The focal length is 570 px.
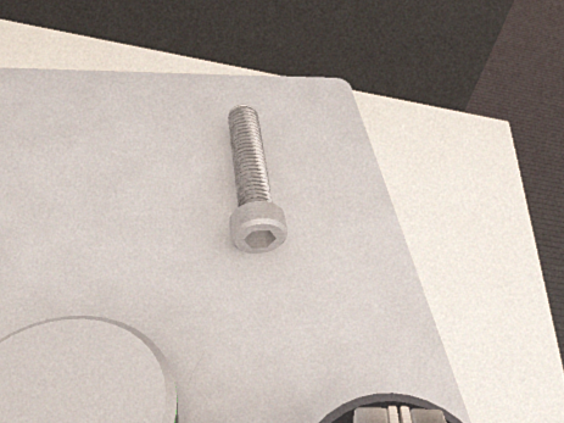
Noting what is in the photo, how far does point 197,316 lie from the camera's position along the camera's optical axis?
301 mm

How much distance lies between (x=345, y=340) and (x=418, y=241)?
0.089 metres

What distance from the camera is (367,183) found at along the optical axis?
14.85 inches

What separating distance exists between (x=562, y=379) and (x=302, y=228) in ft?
0.565

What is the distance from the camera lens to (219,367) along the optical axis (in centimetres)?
28.4

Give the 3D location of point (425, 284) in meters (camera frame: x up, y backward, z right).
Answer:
(-0.044, -0.331, 0.086)

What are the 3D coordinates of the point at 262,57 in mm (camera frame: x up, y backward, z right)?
(159, -599, -19)

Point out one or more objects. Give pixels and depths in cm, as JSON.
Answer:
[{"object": "can", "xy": [57, 418], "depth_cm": 22.8}, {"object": "bolt", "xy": [256, 209], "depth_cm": 31.1}]

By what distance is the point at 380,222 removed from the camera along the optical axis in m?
0.356

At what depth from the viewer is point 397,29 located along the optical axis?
0.551 meters

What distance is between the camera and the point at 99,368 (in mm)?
242

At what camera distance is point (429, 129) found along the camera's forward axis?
1.398 feet

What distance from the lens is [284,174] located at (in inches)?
14.70
